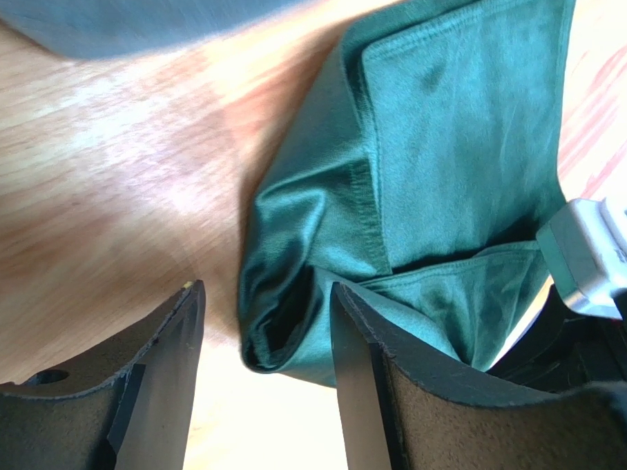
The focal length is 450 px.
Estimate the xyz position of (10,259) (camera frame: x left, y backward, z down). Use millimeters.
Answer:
(80, -111, 6)

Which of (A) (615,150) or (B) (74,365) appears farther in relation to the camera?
(A) (615,150)

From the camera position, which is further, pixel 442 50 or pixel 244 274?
pixel 442 50

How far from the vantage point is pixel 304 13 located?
0.513ft

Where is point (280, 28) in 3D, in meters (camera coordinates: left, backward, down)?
(0.011, -0.151, -0.070)

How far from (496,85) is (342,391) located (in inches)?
7.79

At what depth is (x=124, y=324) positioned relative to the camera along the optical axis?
13.8 centimetres

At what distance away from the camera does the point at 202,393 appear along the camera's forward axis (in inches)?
6.56

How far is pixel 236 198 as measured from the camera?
0.156m

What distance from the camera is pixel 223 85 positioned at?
0.141 meters

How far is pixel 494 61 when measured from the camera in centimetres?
24.2

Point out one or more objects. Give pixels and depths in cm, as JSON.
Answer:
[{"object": "napkin", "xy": [444, 140], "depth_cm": 23.2}, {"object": "grey shirt hem", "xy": [132, 16], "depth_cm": 11.7}]

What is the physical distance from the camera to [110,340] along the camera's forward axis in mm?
90

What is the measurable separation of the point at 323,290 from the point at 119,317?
81 mm

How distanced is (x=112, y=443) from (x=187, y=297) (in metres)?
0.063

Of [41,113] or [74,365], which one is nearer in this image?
[74,365]

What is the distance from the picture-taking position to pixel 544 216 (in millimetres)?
327

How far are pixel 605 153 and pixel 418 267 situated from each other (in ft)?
0.850
